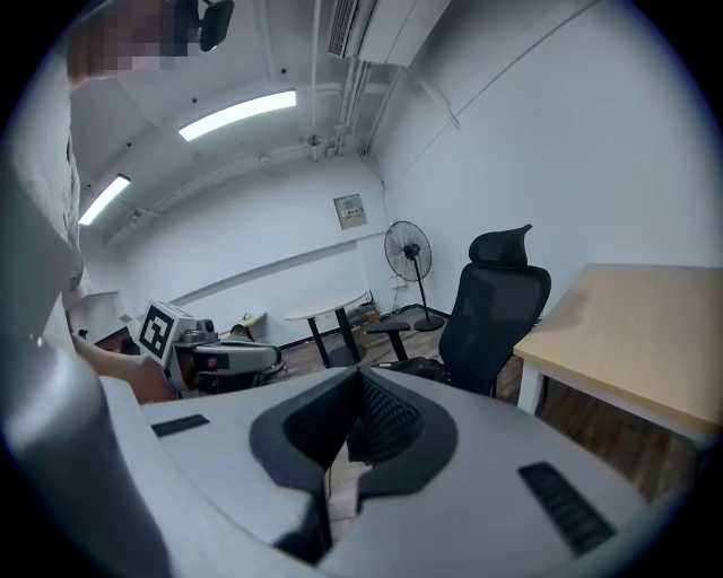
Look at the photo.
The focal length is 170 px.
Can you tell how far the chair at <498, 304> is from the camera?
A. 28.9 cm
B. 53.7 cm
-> B.
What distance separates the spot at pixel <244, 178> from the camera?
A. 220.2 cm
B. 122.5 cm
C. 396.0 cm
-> A.
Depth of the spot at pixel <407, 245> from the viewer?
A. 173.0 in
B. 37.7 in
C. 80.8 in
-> C.
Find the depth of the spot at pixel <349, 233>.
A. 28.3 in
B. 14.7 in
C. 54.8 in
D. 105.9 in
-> D.
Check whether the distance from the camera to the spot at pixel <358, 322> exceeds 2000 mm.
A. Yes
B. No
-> A.
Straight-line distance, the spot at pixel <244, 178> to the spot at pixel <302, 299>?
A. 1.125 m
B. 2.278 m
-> B.
